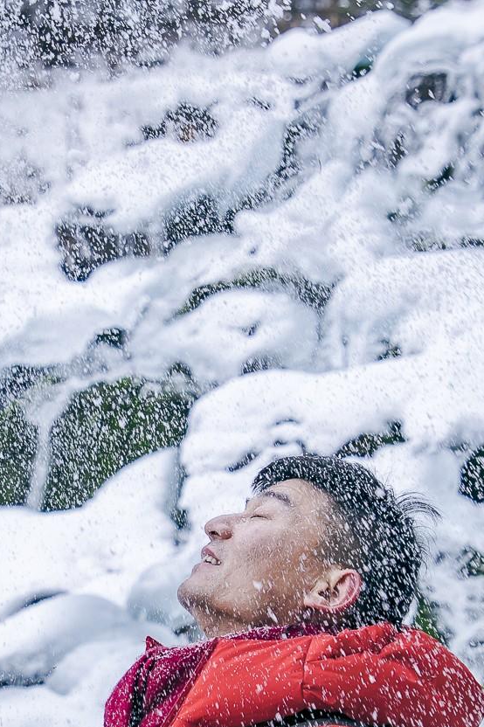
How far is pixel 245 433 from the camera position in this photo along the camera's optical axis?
640 cm

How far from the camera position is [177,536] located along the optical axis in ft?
19.0

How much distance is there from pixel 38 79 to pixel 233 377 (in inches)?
145

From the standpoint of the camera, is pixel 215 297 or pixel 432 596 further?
pixel 215 297

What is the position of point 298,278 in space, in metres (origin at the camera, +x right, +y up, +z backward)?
(0.38, 0.57, -7.65)

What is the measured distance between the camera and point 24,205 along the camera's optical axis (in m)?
8.17

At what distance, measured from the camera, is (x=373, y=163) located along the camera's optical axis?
28.4 ft

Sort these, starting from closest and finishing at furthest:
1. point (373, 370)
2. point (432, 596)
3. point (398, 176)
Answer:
1. point (432, 596)
2. point (373, 370)
3. point (398, 176)

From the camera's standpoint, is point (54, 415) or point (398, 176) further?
point (398, 176)

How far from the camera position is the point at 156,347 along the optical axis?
7.06m

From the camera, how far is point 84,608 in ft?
17.7

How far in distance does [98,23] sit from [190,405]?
4429mm

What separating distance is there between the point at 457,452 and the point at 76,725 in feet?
9.32

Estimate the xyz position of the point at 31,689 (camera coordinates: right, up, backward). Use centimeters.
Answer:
(-106, -164, -507)

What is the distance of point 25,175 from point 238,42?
2.31m

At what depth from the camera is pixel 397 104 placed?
29.4 feet

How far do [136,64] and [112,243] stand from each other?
2214 millimetres

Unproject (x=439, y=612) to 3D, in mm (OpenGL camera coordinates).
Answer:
(1057, -1341, -5636)

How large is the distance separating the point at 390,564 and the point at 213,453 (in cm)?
457

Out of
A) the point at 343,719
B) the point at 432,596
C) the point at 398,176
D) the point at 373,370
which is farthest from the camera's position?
the point at 398,176

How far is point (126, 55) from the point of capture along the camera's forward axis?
947 centimetres

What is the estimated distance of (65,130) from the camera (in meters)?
8.80

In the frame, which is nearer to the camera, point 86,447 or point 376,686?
point 376,686
